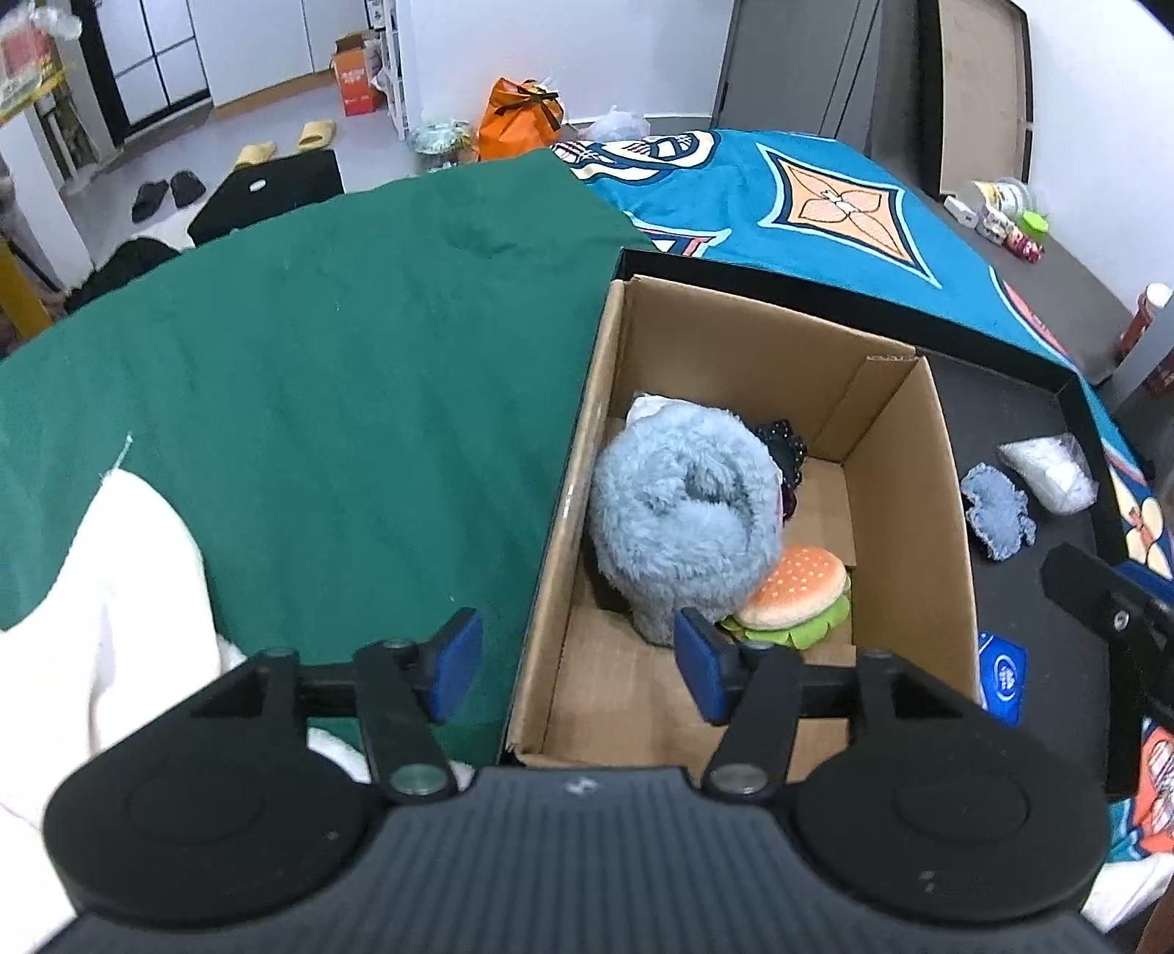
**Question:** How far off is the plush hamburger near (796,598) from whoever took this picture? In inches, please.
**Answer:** 8

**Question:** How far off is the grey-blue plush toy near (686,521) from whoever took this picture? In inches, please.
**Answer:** 8

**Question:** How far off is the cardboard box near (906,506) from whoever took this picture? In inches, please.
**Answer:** 8

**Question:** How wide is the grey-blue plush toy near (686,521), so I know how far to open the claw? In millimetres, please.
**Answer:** 77

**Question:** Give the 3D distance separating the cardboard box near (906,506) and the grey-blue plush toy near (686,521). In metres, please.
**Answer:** 0.11

